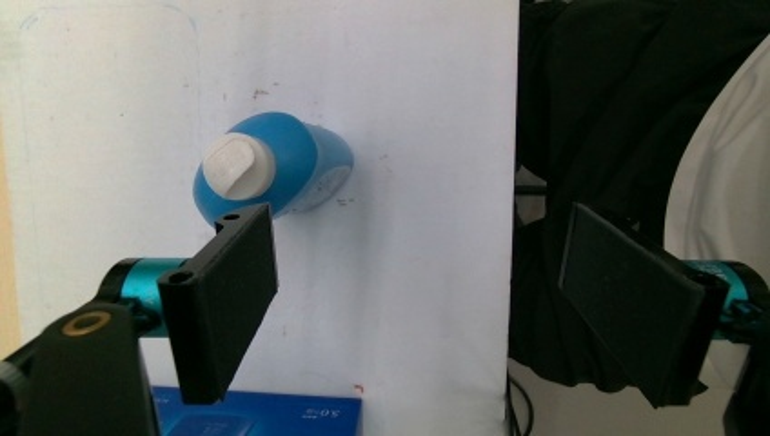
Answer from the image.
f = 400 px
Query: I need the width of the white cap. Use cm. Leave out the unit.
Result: 3.3
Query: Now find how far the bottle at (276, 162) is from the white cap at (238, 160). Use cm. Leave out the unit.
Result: 2.2
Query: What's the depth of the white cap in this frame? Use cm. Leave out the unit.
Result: 18.8
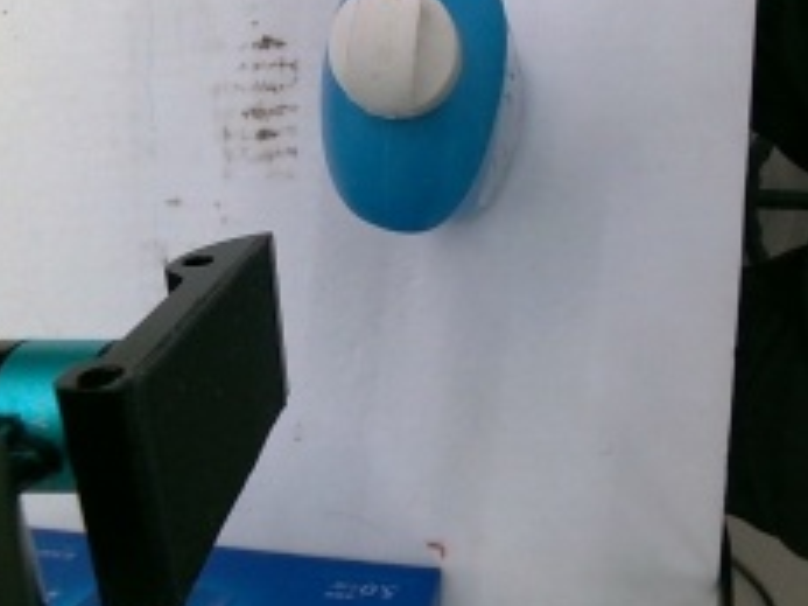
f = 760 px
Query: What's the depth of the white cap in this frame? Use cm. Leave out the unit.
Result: 18.2
